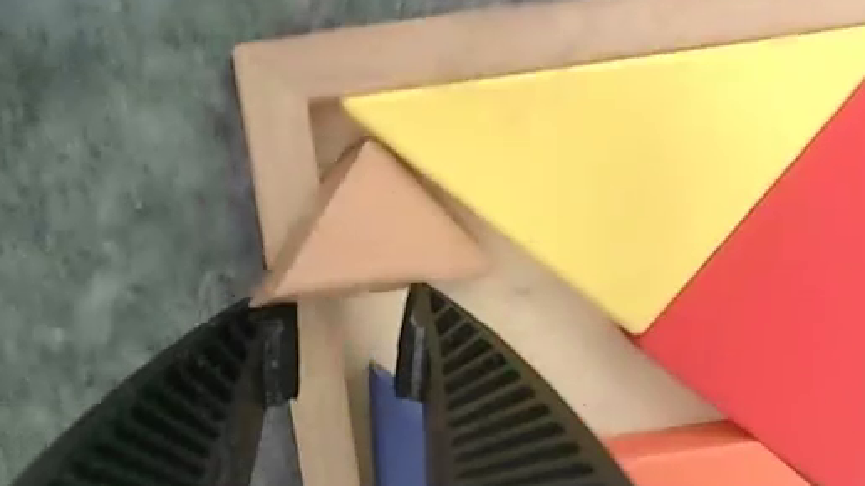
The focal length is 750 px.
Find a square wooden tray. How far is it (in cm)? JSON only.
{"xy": [295, 79], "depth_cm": 11.7}
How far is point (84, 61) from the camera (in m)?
0.120
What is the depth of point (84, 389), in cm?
13.3
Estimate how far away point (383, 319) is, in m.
0.136
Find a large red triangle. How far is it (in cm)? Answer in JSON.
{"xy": [771, 330], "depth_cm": 13.7}
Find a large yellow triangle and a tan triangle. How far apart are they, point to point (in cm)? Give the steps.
Large yellow triangle: at (616, 168), depth: about 12.6 cm
Tan triangle: at (372, 232), depth: about 11.9 cm
Offset in the image plane: about 4.2 cm
Depth offset = 12.6 - 11.9 = 0.7 cm
Total distance = sqrt(offset in the image plane^2 + depth offset^2) = sqrt(4.2^2 + 0.7^2) = 4.3 cm
